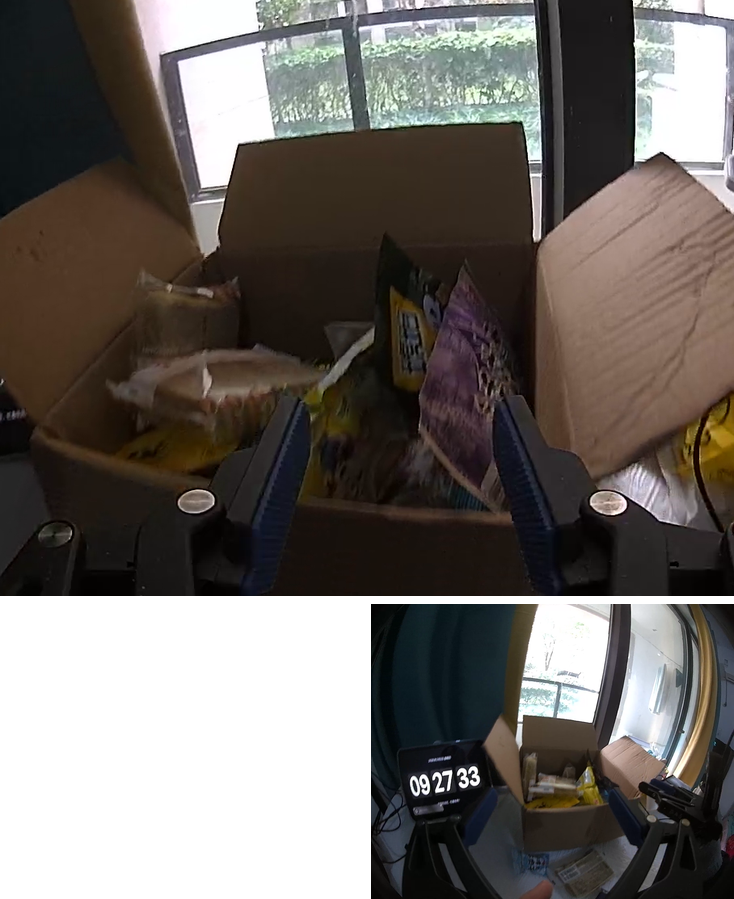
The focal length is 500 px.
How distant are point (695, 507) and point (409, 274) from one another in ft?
0.790

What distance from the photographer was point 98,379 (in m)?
0.275

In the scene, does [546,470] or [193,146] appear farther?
[193,146]

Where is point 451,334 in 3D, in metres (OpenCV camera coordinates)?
(0.047, 0.020, 0.277)

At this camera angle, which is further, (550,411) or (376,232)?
(376,232)

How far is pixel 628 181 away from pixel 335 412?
0.232 meters

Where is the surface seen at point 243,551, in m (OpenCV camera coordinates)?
(-0.021, 0.042, 0.074)

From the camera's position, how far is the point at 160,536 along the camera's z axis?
0.070 m

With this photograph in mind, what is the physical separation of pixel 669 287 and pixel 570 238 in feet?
0.381

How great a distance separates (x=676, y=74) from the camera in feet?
4.961

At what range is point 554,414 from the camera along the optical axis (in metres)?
0.216

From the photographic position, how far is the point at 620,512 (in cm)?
7.1

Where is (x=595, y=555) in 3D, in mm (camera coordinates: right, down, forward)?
(38, 44, 69)

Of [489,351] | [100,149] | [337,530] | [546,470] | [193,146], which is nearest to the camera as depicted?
[546,470]

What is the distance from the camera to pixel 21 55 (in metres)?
0.317

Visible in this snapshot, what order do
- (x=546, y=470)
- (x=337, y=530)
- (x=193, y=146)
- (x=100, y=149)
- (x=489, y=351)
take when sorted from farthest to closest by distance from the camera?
1. (x=193, y=146)
2. (x=100, y=149)
3. (x=489, y=351)
4. (x=337, y=530)
5. (x=546, y=470)

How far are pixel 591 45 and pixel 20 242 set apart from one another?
1.407 feet

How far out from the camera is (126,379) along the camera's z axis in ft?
0.976

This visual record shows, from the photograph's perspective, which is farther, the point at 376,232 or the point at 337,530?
the point at 376,232

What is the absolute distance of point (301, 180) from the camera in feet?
1.350

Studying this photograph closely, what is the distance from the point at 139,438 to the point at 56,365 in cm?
6.8

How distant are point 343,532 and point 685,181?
251mm

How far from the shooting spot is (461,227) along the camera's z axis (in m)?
0.366
